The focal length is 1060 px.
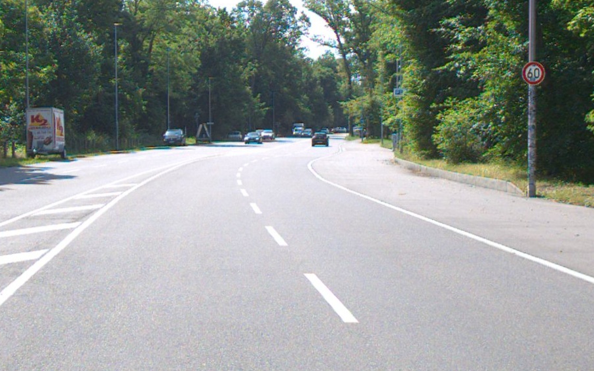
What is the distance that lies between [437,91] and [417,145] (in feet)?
9.78

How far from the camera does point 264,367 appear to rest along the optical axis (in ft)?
23.3

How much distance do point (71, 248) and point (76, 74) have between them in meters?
64.1

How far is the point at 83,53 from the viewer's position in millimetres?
74167

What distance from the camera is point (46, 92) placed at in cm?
7438

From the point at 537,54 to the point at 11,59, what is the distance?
37.3 metres

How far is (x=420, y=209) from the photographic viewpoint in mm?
22381

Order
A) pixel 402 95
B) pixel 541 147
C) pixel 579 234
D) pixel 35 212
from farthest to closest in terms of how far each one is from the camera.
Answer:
pixel 402 95
pixel 541 147
pixel 35 212
pixel 579 234

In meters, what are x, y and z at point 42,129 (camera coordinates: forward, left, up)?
(51.47, 12.55, 2.60)

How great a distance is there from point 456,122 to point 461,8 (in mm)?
7617

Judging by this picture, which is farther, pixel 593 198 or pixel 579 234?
pixel 593 198

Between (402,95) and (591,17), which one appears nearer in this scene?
(591,17)

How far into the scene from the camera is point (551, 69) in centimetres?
3401

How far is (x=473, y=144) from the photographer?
43703mm

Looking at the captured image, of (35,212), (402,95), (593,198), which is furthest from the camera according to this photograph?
(402,95)

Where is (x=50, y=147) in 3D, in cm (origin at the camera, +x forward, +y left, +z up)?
(5148, 1217, 176)

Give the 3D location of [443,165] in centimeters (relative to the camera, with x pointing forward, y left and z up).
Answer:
(4278, -579, 77)

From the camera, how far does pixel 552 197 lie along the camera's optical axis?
27234 millimetres

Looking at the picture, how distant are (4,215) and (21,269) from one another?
7.44 meters

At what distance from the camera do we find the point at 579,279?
11801mm

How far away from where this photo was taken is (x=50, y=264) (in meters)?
12.1

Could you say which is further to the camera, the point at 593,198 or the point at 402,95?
the point at 402,95

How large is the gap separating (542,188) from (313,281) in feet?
66.7
